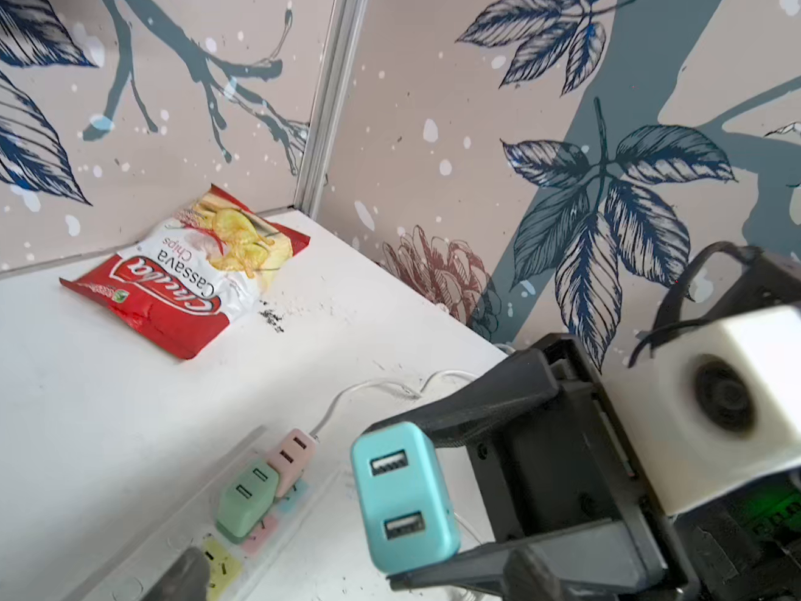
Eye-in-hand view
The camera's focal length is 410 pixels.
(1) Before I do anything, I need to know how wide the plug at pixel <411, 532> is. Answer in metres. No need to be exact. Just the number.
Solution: 0.03
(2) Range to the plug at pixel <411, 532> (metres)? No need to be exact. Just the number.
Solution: 0.13
